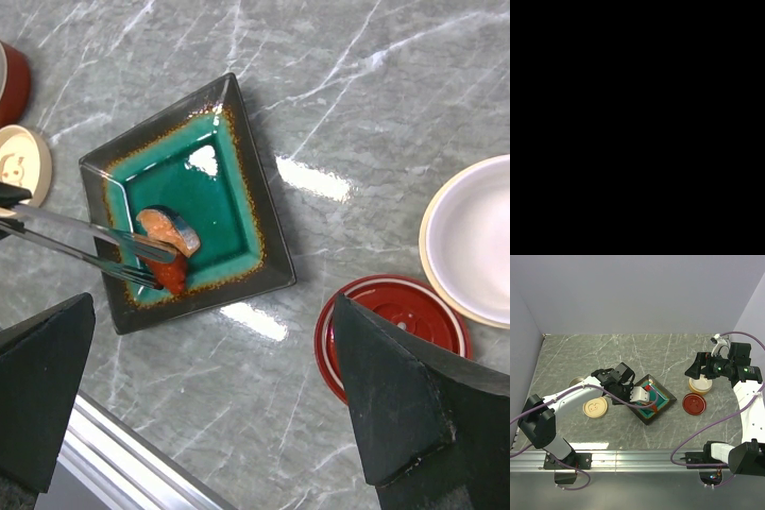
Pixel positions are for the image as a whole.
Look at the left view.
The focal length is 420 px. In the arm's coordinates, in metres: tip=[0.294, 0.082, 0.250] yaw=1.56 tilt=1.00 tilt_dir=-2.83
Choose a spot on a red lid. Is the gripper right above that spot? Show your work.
Red lid: at (421, 310)
Spot straight below the gripper: (344, 286)
Gap right in the image ≈ 0.060 m
Gap up in the image ≈ -0.018 m
Image right, in the arm's axes = (cos(yaw), sin(yaw)) = (cos(1.56), sin(1.56)) = (0.011, 1.000)
Image up, in the arm's axes = (-sin(yaw), cos(yaw)) = (-1.000, 0.011)
Move = gap right × image right + gap up × image up = 0.060 × (0.011, 1.000) + (-0.018) × (-1.000, 0.011) = (0.019, 0.060) m
New position = tip + move = (0.294, 0.082) + (0.019, 0.060) = (0.313, 0.142) m
Distance to move = √(0.019² + 0.060²) = 0.063 m
Lined up (within 0.02 m)? 0.063 ≥ 0.02, so no
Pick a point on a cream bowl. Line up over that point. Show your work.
Cream bowl: at (494, 239)
Spot straight below the gripper: (344, 286)
Gap right in the image ≈ 0.111 m
Gap up in the image ≈ 0.036 m
Image right, in the arm's axes = (cos(yaw), sin(yaw)) = (cos(1.56), sin(1.56)) = (0.011, 1.000)
Image up, in the arm's axes = (-sin(yaw), cos(yaw)) = (-1.000, 0.011)
Move = gap right × image right + gap up × image up = 0.111 × (0.011, 1.000) + 0.036 × (-1.000, 0.011) = (-0.035, 0.111) m
New position = tip + move = (0.294, 0.082) + (-0.035, 0.111) = (0.259, 0.193) m
Distance to move = √((-0.035)² + 0.111²) = 0.116 m
Already lined up (within 0.02 m)? 0.116 ≥ 0.02, so no
